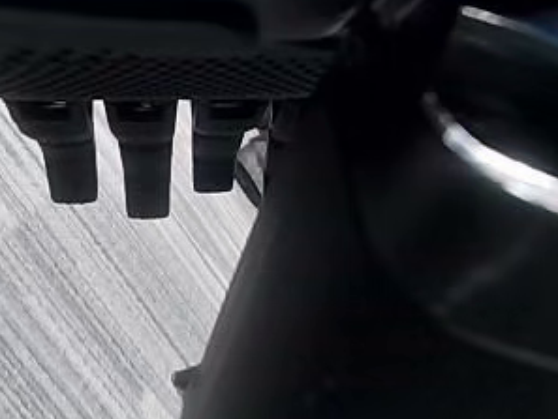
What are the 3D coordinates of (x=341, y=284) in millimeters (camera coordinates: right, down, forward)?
(6, 8, 61)

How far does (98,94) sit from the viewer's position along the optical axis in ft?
0.267

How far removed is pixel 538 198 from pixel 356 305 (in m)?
0.020

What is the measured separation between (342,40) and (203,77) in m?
0.020

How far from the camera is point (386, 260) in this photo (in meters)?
0.058

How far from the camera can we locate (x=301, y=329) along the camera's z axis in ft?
0.214

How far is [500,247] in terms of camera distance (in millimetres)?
52

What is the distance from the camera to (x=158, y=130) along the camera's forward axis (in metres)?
0.128

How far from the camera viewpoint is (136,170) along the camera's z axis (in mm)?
155

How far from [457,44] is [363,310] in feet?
0.091

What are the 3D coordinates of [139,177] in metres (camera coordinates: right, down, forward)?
(-0.041, -0.009, 0.162)

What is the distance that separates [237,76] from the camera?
2.93 inches

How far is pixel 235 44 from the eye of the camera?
6.3cm

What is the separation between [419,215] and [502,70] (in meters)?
0.016

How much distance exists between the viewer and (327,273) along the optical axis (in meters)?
0.063

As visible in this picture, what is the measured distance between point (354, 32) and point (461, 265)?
0.027 meters

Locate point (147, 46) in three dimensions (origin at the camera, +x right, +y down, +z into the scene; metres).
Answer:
(-0.015, -0.019, 0.063)

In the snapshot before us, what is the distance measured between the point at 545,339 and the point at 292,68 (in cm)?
4.0
